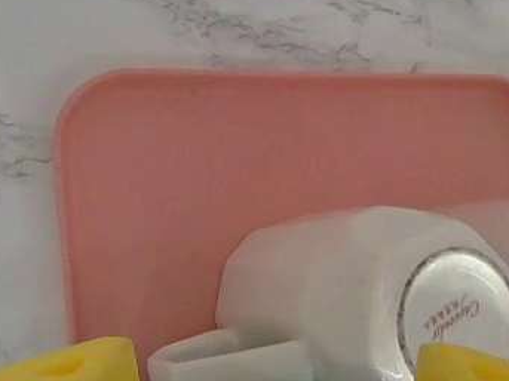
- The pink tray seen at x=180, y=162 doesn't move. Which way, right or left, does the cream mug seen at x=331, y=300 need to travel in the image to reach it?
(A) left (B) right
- A
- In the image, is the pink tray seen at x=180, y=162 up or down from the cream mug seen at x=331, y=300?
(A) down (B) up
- B
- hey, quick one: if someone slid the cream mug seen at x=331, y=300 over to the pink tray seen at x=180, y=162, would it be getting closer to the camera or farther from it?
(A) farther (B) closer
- A
